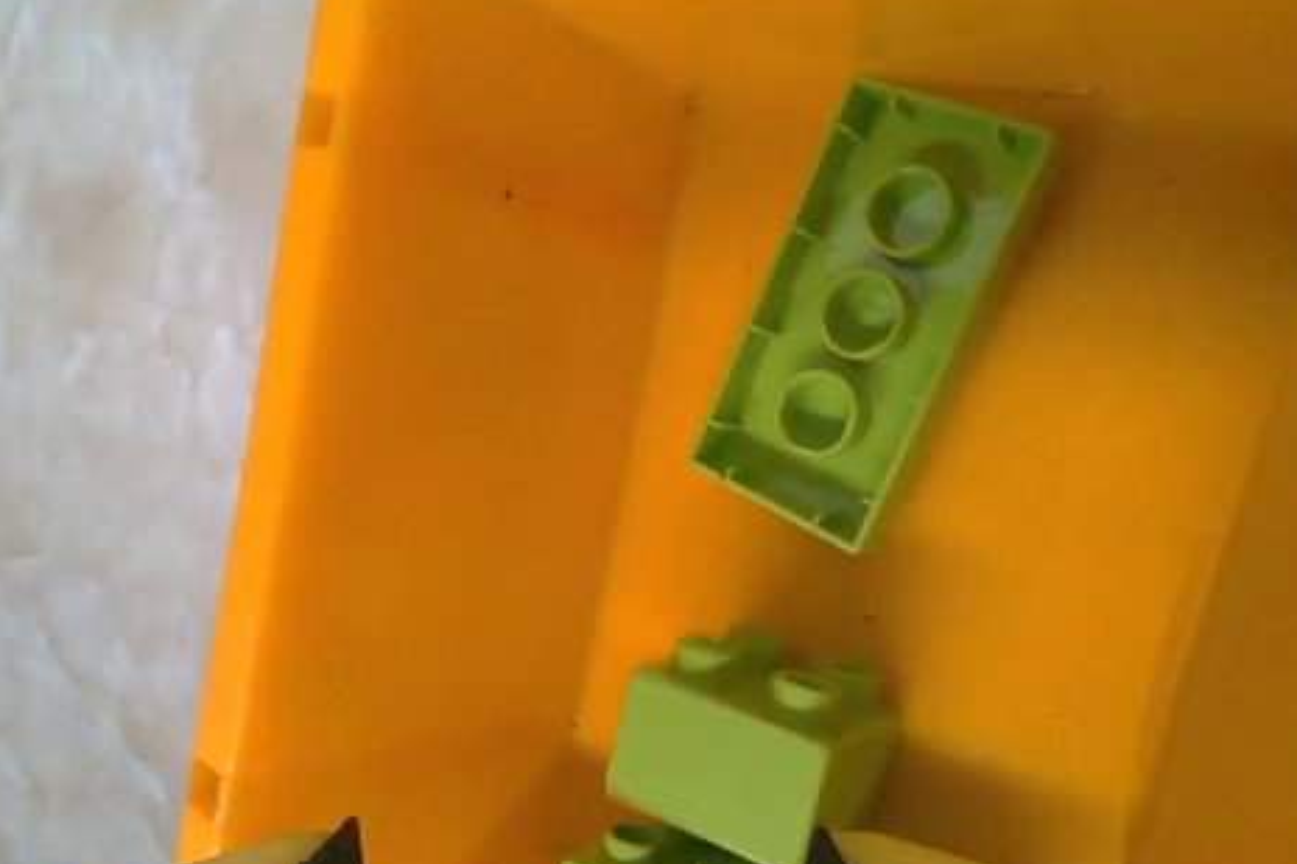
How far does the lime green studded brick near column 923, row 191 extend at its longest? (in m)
Approx. 0.060 m.
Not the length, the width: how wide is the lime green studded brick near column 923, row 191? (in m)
Approx. 0.029 m.
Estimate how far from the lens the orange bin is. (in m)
Approx. 0.150 m.
